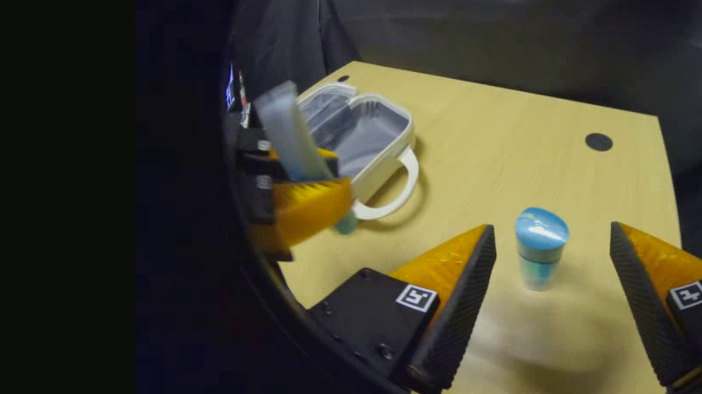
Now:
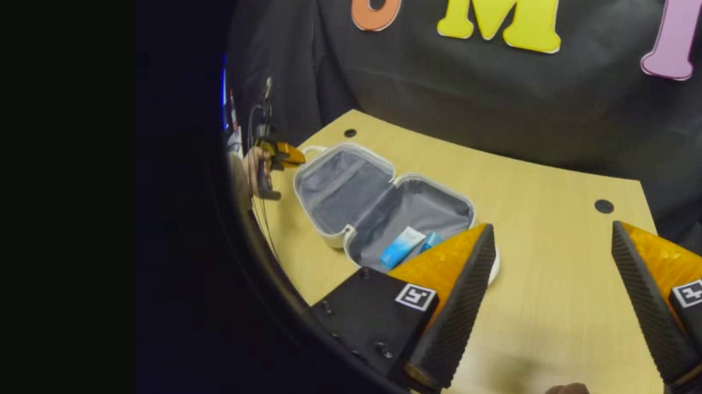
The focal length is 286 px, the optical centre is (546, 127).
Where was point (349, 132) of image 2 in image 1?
[342, 78]
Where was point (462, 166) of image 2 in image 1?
[439, 93]
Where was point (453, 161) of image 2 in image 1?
[432, 90]
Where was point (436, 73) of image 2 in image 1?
[416, 1]
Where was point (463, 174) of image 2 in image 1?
[435, 102]
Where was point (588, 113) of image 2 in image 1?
[577, 22]
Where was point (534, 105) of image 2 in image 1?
[514, 18]
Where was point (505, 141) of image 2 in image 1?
[490, 66]
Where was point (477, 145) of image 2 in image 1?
[464, 73]
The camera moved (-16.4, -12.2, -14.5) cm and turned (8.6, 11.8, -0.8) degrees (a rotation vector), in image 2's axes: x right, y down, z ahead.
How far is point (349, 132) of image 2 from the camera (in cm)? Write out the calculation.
In image 1: (342, 78)
Lens distortion: too large to triangulate
Estimated depth: about 74.9 cm
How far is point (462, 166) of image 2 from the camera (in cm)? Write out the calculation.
In image 1: (439, 93)
Lens distortion: small
Corrected for the turn = (439, 93) rotated by (-8.6, -11.8, 0.8) degrees = (366, 133)
Parallax in x = 366 - 462 = -96 px
Pixels from centre = 366 - 546 = -180 px
Depth = (focal length * move right - pixels from centre * move ahead) / parallax = (286 * (-16.4) - (-180) * (-14.5)) / (-96) = (-4690.4 - 2610) / (-96) = -7300.4 / (-96) = 76.0 cm
